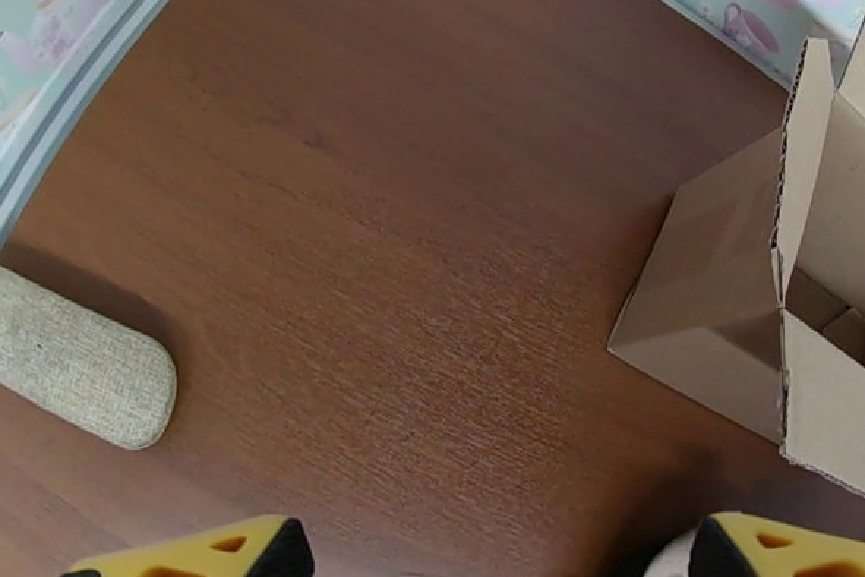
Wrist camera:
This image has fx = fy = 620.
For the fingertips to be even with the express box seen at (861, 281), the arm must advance 29.9 cm.
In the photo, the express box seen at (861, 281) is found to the right of the gripper.
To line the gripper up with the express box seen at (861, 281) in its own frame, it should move 27.6 cm to the right and 14.0 cm down.
